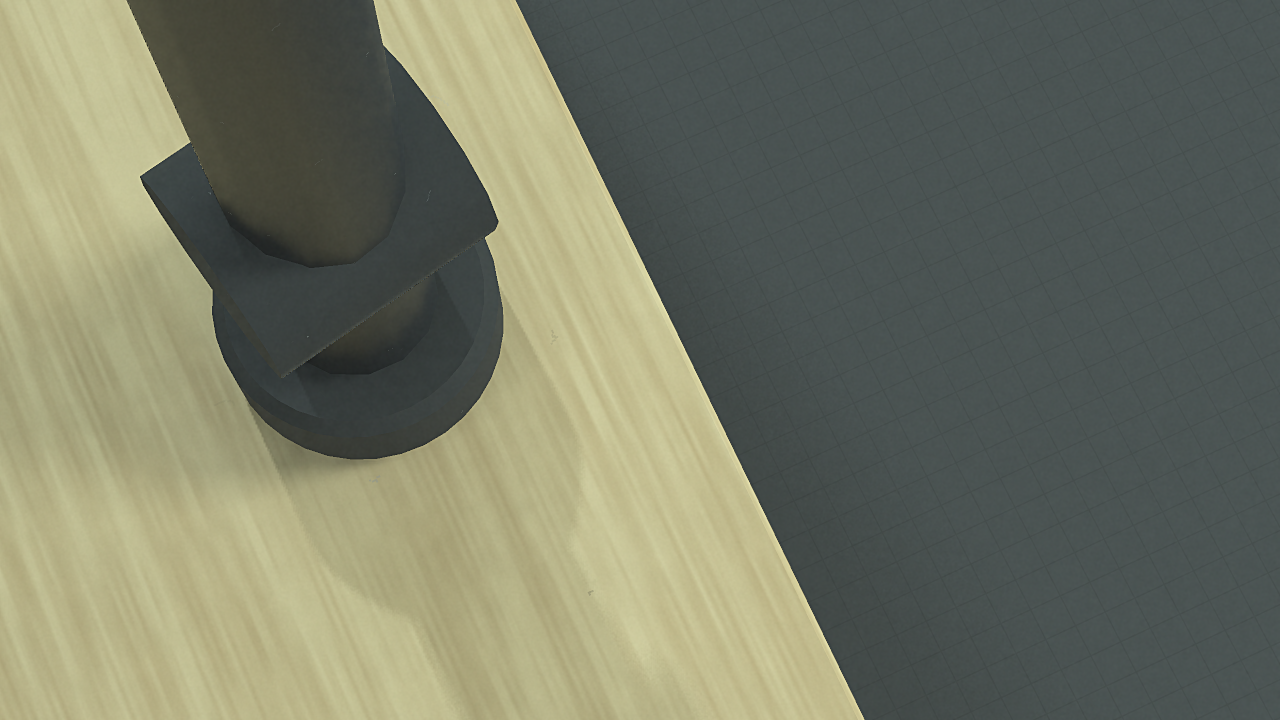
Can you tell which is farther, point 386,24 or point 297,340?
point 386,24

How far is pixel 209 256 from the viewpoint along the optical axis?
67.8 centimetres

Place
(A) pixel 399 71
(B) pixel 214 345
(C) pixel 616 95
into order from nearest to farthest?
1. (A) pixel 399 71
2. (B) pixel 214 345
3. (C) pixel 616 95

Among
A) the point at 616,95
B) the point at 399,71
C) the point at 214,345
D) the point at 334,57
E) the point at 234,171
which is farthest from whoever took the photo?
the point at 616,95

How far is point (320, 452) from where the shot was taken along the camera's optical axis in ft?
2.66

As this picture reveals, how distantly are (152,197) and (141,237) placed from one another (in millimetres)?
126

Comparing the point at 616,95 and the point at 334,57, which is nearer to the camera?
the point at 334,57

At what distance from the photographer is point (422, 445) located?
813 millimetres

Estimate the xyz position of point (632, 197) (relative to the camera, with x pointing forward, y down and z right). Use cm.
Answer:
(172.8, -10.5, -0.5)

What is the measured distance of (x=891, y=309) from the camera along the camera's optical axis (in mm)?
1706

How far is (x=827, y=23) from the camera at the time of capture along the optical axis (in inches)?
69.31

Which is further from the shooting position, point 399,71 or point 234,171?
point 399,71

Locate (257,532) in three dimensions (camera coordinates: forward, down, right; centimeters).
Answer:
(81.0, 5.2, -11.6)

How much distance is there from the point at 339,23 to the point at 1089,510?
118.1cm

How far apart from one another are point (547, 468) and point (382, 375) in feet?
0.20

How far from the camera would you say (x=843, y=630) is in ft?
5.41

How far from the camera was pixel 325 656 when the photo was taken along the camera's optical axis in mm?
799

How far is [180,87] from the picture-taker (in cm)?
57.1

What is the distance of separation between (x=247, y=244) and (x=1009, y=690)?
40.89 inches

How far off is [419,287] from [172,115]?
0.14 metres

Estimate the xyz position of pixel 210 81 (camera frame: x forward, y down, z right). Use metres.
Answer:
(0.555, -0.058, -0.089)

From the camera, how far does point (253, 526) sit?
811 mm

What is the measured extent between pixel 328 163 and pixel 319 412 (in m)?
0.18
